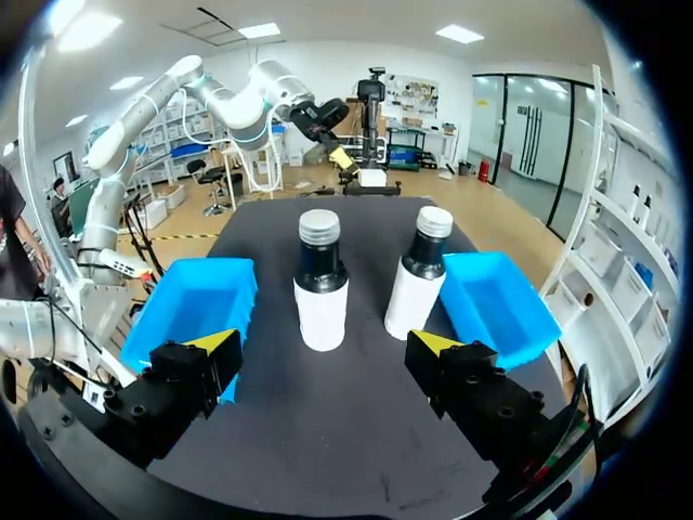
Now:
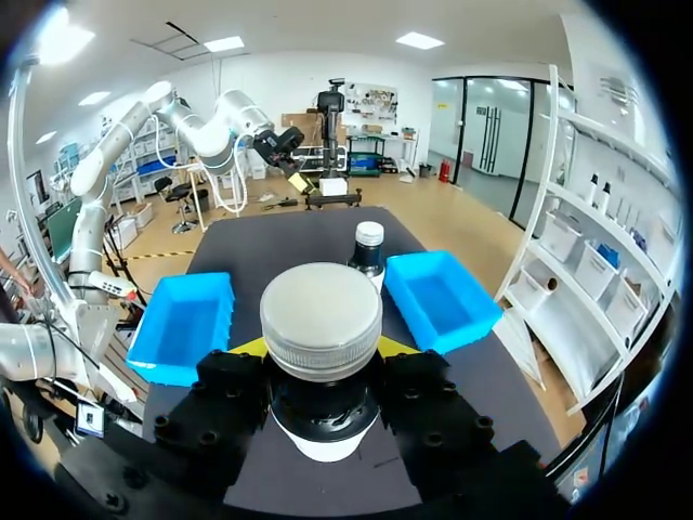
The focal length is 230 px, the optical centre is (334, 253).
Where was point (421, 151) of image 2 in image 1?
[461, 148]
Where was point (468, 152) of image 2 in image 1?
[507, 152]
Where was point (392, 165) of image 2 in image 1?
[431, 160]
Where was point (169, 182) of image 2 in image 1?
[202, 165]
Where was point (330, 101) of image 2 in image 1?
[371, 89]
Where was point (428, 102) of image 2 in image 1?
[468, 98]
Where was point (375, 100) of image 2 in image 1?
[415, 92]
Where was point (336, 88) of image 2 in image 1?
[376, 77]
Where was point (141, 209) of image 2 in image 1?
[172, 191]
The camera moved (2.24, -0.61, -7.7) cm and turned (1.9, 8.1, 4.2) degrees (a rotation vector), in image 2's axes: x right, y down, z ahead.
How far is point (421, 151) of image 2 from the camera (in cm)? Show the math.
In image 1: (461, 148)
Lens distortion: too large to triangulate
Estimated depth ≈ 463.5 cm
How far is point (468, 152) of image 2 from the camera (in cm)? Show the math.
In image 1: (507, 152)
Lens distortion: too large to triangulate
Estimated depth ≈ 348.6 cm
